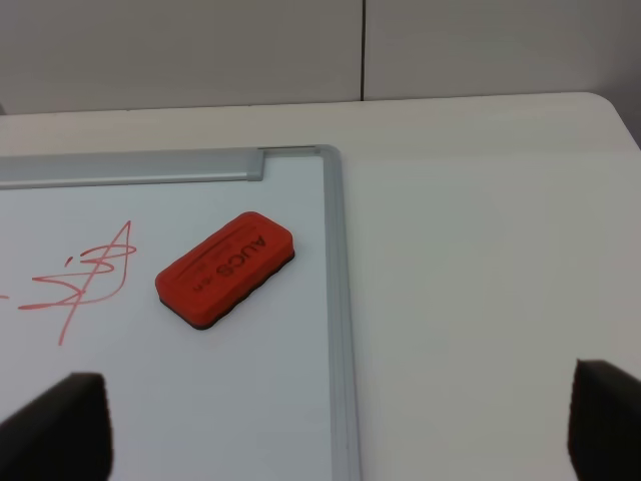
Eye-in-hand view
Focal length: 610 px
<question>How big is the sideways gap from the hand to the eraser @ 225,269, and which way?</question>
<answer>64 millimeters to the left</answer>
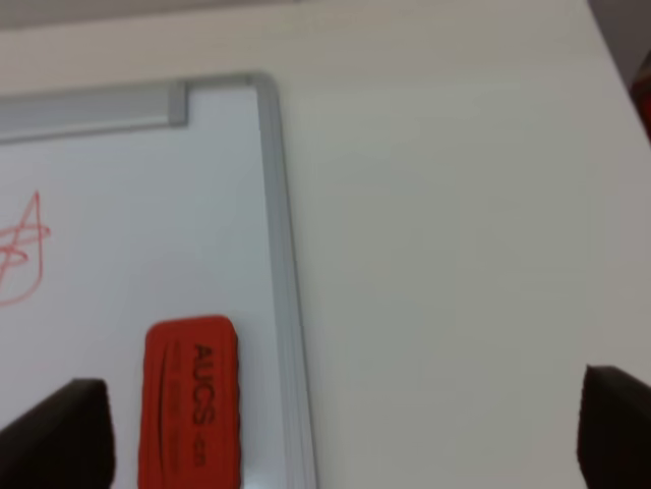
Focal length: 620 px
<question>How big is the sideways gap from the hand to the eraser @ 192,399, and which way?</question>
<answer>75 millimeters to the left</answer>
